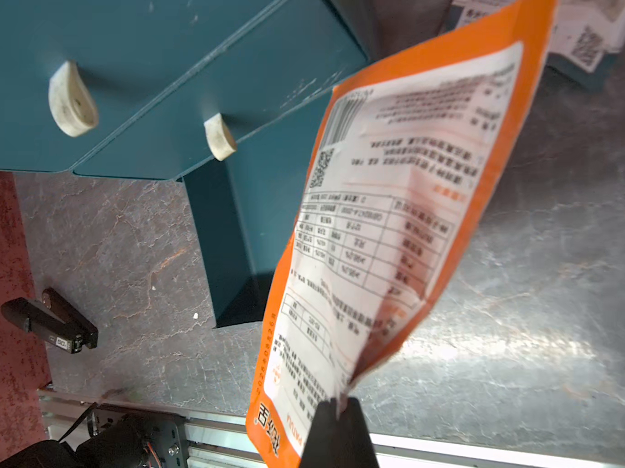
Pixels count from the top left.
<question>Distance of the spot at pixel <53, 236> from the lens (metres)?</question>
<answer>Around 0.549 metres.</answer>
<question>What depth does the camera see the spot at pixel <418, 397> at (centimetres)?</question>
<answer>Looks like 25.4 centimetres.</answer>
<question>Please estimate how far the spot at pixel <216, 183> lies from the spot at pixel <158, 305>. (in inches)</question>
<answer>Roughly 7.9 inches.</answer>
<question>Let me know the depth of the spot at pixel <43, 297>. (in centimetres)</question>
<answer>56.1 centimetres, roughly.</answer>
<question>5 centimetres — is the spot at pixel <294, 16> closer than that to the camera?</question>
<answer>no</answer>
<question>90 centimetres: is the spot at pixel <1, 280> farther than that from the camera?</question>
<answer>no</answer>
